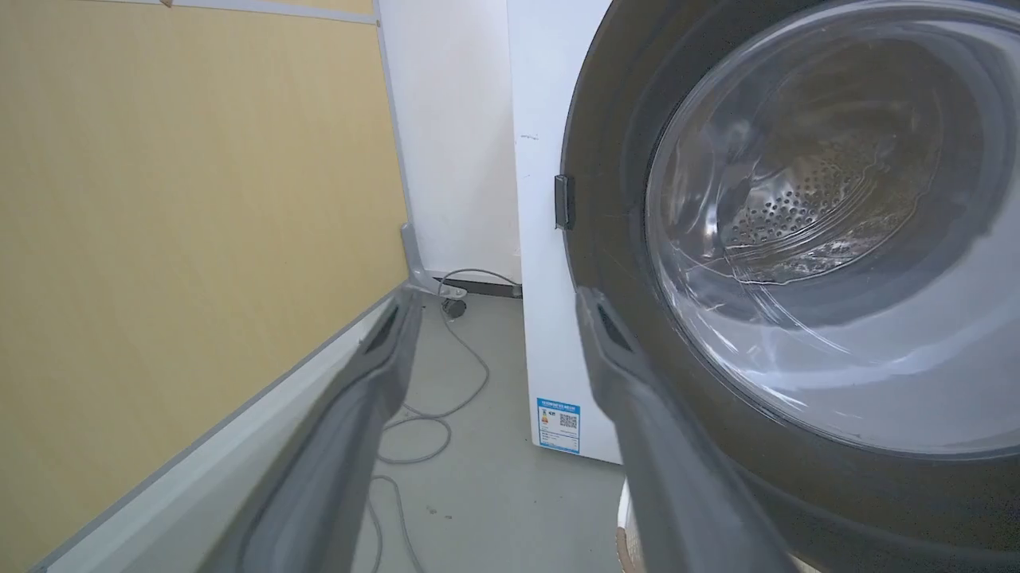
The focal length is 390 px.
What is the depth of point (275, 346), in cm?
82.4
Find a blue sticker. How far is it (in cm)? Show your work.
Location: (558, 415)
Endpoints: (539, 424), (579, 427)
Size in the image = sqrt((579 - 539)^2 + (427 - 424)^2) = 40 px
Physical size ≈ 6.7 cm
Depth = focal length * physical size / size in the image = 390 * 6.7 / 40 = 65.3 cm
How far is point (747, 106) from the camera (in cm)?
38.4
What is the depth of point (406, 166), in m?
1.141
